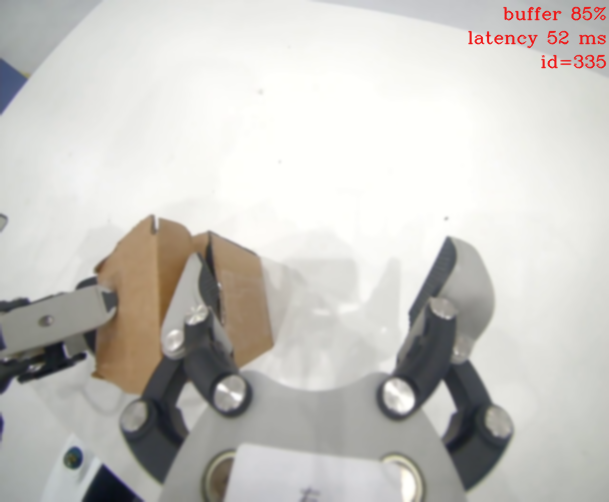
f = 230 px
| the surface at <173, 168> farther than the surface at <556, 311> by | 8.4 centimeters. |
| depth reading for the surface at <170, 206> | 24.1 centimeters. |
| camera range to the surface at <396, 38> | 27.0 centimeters. |
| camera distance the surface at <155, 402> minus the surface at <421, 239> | -13.6 centimeters. |
